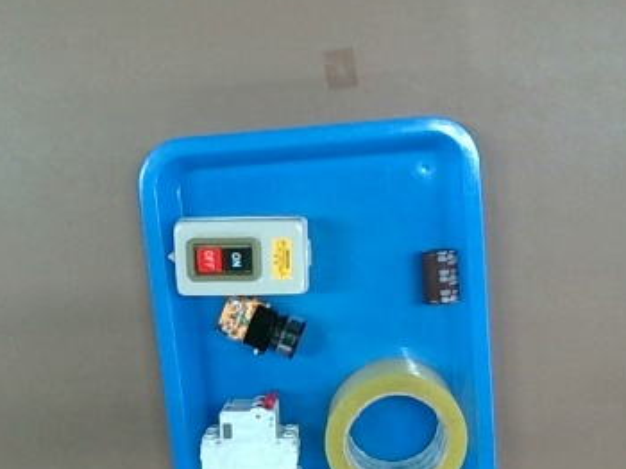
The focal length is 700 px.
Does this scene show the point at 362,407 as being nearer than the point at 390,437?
Yes

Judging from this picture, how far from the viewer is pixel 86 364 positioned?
1.931 ft

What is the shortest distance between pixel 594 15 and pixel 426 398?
32.6 centimetres

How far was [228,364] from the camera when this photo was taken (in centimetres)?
58.3

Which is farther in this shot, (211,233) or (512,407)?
(512,407)

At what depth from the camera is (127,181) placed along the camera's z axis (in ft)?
1.89

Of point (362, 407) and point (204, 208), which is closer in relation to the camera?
point (362, 407)

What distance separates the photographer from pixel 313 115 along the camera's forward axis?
565 mm

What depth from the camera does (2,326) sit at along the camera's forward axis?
1.933 ft

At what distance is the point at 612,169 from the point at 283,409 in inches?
13.25

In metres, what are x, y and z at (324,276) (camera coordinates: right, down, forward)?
(0.010, 0.036, 0.574)

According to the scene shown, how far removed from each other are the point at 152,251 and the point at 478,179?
0.850 ft

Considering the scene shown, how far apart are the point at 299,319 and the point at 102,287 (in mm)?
168

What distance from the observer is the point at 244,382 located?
22.99 inches

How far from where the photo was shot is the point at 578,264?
563 millimetres

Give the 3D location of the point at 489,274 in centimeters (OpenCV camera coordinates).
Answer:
(14.6, 3.4, 56.8)

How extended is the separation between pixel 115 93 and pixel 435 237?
0.28 meters

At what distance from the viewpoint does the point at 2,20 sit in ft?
1.87

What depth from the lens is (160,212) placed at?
549 millimetres

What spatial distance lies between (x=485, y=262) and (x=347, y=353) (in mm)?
137

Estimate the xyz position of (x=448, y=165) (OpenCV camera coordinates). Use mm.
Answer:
(107, -54, 553)
